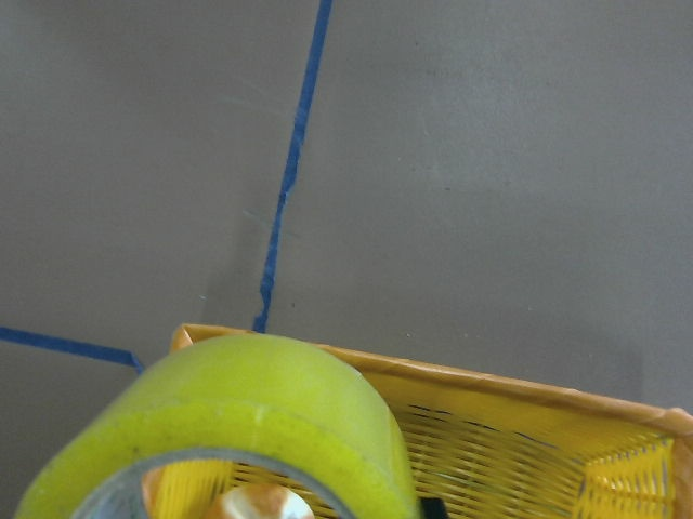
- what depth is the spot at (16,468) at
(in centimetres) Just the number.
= 35.8
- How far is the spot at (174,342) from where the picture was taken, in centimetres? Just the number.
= 28.9
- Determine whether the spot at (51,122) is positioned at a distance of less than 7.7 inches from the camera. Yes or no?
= No
